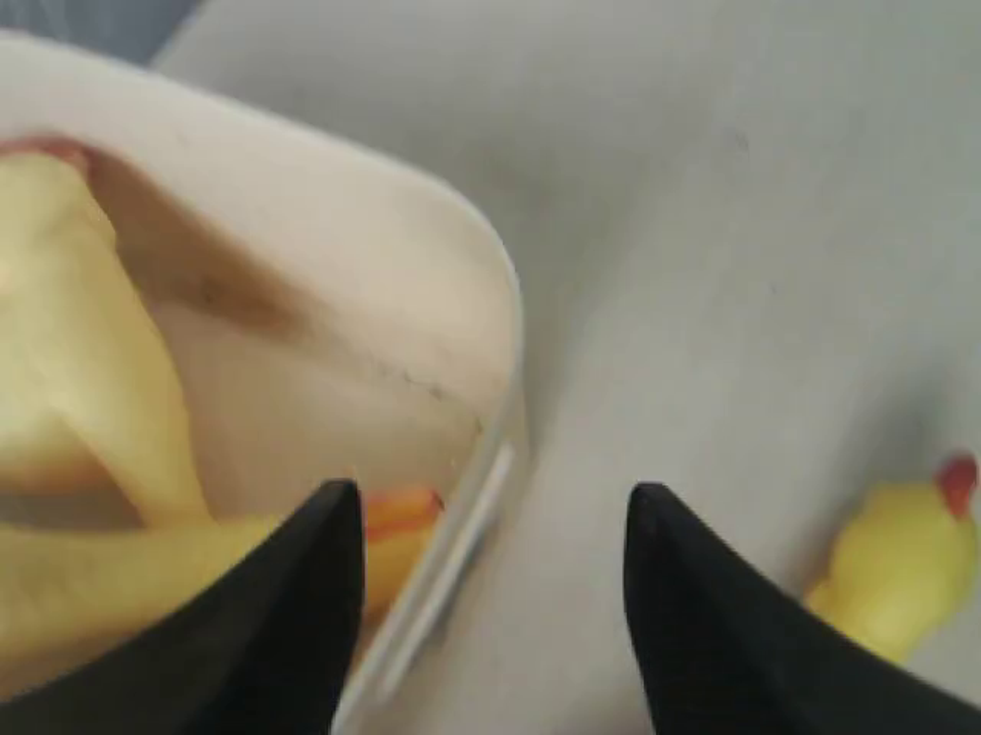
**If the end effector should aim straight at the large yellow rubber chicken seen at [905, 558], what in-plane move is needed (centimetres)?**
Right 11.5 centimetres / down 6.2 centimetres

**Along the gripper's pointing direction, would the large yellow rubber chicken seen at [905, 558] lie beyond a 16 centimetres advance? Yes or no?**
No

